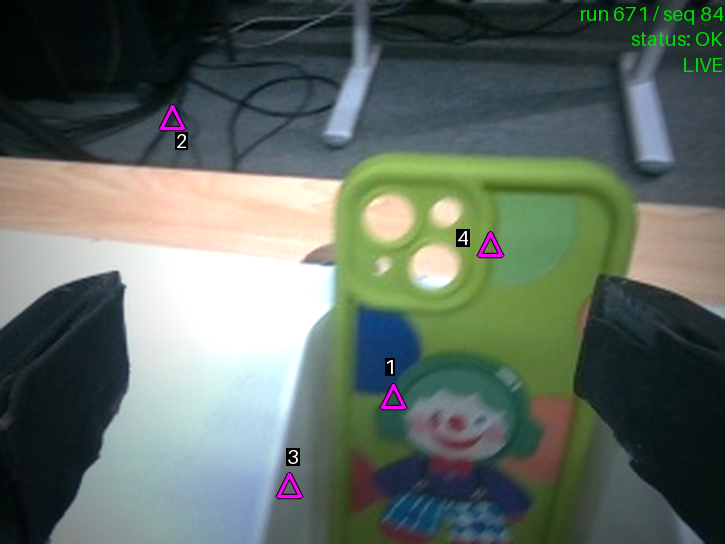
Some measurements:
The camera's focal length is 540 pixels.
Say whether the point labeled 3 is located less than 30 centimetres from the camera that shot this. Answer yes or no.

Yes.

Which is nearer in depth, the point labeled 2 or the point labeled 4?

The point labeled 4.

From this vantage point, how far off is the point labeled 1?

16.8 centimetres.

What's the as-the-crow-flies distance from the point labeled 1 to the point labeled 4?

5.5 centimetres.

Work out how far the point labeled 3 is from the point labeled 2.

158.4 centimetres.

